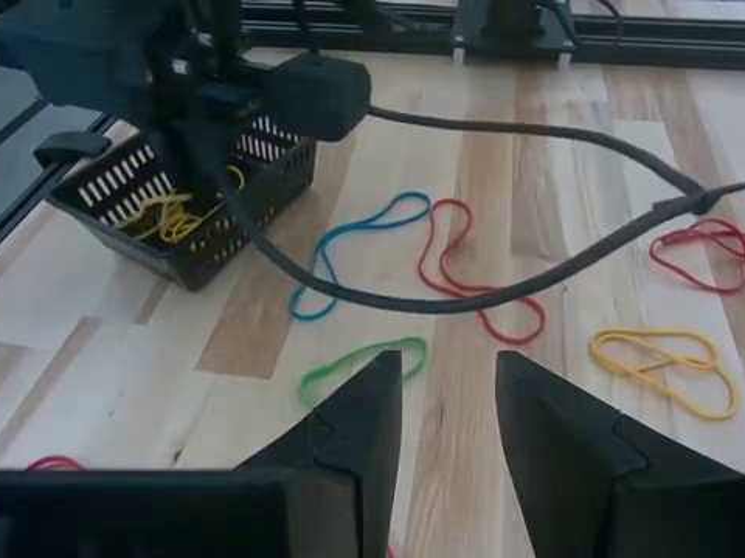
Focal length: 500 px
1. How far must the arm move sideways so the gripper is aligned with the black basket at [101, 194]?
(1) right by 0.215 m (2) left by 0.215 m
(2) left by 0.215 m
2. How far off is the black basket from whoever took this picture?
(1) 0.336 m (2) 0.158 m
(1) 0.336 m
